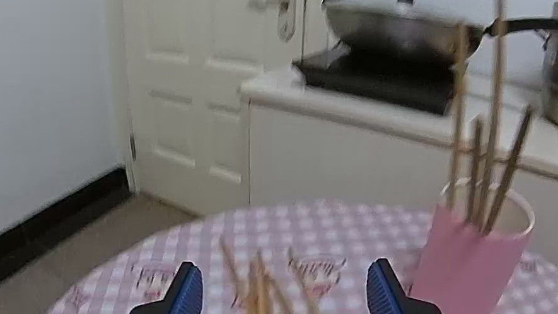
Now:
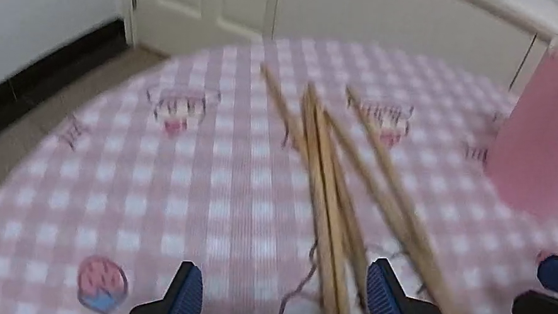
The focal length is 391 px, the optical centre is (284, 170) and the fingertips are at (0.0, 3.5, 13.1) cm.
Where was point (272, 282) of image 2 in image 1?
out of view
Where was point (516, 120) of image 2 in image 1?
[423, 260]
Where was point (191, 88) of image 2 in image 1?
[165, 262]
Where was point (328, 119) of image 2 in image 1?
[269, 281]
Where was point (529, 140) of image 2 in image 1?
[437, 274]
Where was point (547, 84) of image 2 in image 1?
[438, 229]
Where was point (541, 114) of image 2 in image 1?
[439, 254]
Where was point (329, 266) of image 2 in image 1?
out of view
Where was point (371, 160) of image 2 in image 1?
[302, 312]
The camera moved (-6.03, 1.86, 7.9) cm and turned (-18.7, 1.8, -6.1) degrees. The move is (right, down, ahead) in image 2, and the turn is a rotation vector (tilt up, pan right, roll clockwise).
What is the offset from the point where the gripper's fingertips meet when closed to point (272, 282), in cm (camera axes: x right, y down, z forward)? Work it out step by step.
Match in image 1: out of view, so can't triangulate
Depth ≈ 18.9 cm
Right of the camera ≈ -0.6 cm
Down from the camera ≈ 5.6 cm
From the fingertips = (right, down, depth) - fingertips = (-0.6, 5.6, 18.9) - (0.0, 3.5, 13.1) = (-0.6, 2.1, 5.8) cm
Would the fingertips close on that exact spot? no
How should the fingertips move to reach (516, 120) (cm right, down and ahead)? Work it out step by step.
Match in image 1: (423, 260)
Lens distortion: too large to triangulate
Depth ≈ 23.7 cm
Right of the camera ≈ 16.2 cm
Down from the camera ≈ -3.5 cm
From the fingertips = (right, down, depth) - fingertips = (16.2, -3.5, 23.7) - (0.0, 3.5, 13.1) = (16.2, -7.0, 10.6) cm
Would the fingertips close on that exact spot? no
